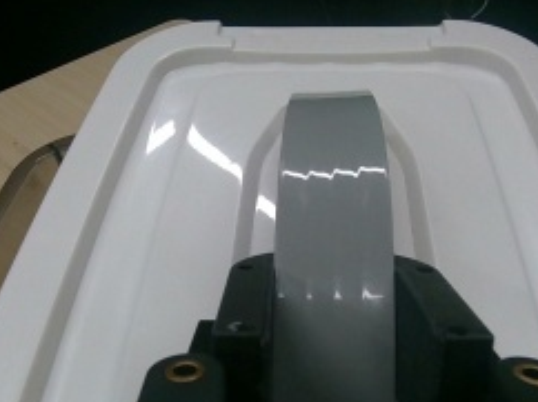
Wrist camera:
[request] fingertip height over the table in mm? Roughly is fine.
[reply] I'd estimate 185 mm.
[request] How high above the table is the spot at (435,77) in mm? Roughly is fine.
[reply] It's 162 mm up.
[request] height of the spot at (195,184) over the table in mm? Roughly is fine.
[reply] It's 155 mm up.
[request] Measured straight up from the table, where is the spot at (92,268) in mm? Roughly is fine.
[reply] It's 150 mm up.
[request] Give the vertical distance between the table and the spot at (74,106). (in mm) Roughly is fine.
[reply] It's 0 mm up.
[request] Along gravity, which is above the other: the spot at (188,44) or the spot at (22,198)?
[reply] It's the spot at (188,44).
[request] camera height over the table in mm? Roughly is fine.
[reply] The camera is at 274 mm.
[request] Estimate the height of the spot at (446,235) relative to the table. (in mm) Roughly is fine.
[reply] It's 152 mm up.
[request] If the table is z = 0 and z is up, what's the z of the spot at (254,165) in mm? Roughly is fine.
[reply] Its height is 157 mm.
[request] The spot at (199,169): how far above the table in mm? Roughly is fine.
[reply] Its height is 157 mm.
